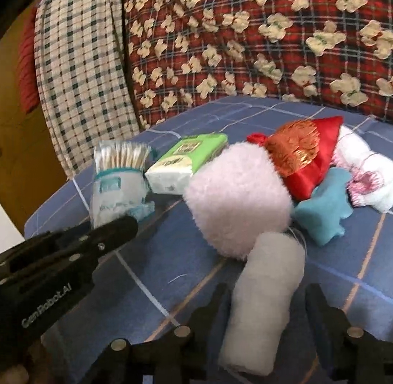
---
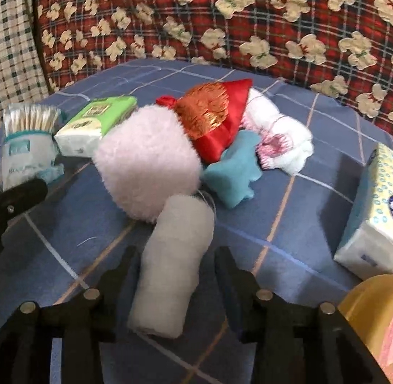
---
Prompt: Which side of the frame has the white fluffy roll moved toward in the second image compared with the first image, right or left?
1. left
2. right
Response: 1.

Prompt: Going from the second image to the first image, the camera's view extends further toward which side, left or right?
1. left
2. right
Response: 1.

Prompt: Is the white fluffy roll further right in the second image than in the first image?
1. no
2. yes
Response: 1.

